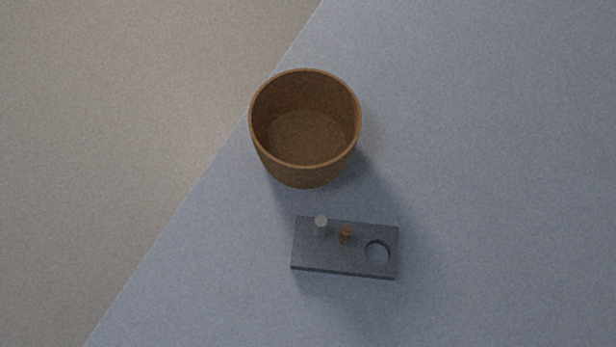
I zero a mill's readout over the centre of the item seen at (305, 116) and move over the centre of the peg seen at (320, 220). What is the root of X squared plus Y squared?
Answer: roughly 5 inches
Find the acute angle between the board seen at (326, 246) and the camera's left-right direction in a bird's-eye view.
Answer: roughly 6°
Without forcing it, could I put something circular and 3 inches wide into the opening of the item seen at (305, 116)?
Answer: yep
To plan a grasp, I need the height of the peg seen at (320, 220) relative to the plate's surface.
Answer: roughly 2 inches
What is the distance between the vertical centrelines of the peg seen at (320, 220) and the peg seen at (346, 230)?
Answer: roughly 1 inch
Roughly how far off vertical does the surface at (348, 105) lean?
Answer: roughly 4°
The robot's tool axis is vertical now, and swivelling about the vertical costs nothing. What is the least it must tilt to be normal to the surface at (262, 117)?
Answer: roughly 84°
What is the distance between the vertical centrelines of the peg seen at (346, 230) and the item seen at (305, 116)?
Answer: roughly 5 inches
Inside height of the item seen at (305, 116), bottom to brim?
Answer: roughly 3 inches
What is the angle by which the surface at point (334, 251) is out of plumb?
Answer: roughly 90°
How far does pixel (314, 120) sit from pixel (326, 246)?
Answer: roughly 7 inches
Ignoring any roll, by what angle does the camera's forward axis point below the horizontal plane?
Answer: roughly 67°
